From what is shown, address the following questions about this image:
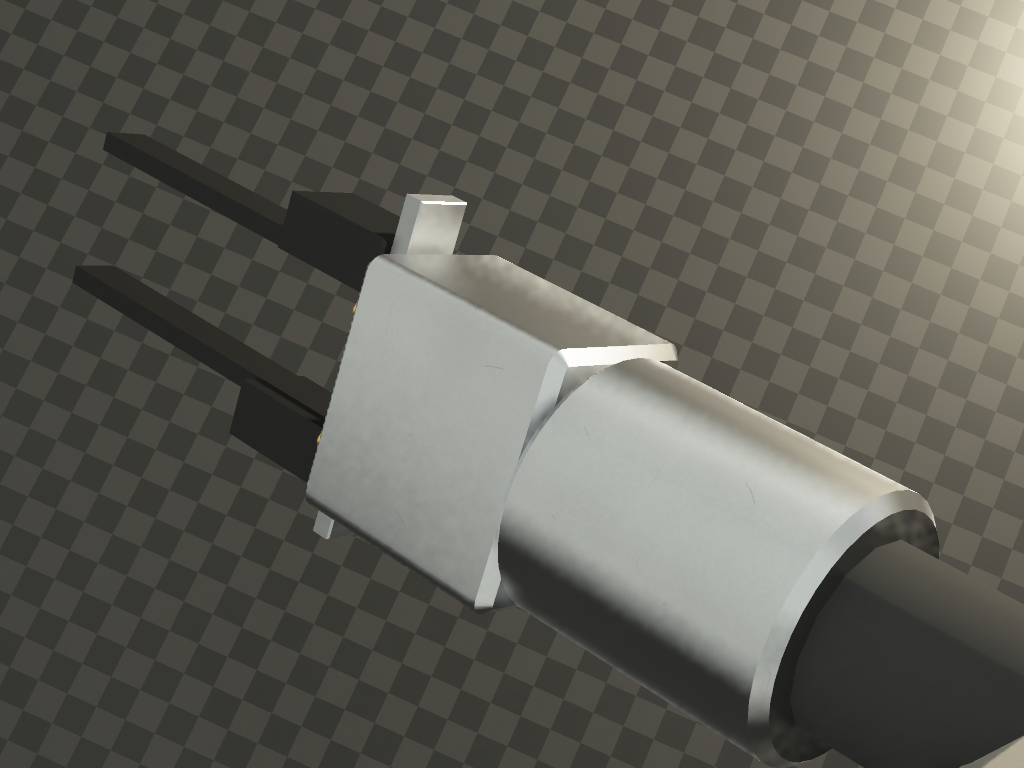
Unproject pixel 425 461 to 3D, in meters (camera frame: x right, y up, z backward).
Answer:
(-0.020, -0.018, -0.454)

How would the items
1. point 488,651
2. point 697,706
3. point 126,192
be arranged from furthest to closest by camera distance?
point 126,192 → point 488,651 → point 697,706

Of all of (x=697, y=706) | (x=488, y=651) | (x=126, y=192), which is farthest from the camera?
(x=126, y=192)

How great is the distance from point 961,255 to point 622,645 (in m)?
0.42

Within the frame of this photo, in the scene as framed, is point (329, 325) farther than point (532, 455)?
Yes

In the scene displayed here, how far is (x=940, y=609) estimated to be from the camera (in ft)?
1.27

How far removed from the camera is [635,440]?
41.8cm

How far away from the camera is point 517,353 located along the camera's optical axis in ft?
1.43

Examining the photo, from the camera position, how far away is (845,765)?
28.94 inches

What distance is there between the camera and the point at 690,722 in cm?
73.9

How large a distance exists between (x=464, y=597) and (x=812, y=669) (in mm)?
90

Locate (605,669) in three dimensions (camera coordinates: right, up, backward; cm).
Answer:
(3.5, -10.7, -74.5)

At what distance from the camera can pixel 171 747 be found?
28.99 inches

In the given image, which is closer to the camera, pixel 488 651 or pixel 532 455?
pixel 532 455

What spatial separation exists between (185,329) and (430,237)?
3.50 inches

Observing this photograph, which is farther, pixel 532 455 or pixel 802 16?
pixel 802 16

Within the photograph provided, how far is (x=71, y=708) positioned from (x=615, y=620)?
0.38 meters

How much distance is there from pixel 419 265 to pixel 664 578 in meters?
0.10

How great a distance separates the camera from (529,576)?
1.410ft

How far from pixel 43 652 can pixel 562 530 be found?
38.3 cm

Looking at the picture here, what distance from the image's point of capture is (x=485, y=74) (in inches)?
31.99

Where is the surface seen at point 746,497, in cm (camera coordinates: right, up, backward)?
(4.7, -2.3, -40.1)

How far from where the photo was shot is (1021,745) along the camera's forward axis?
0.36 metres
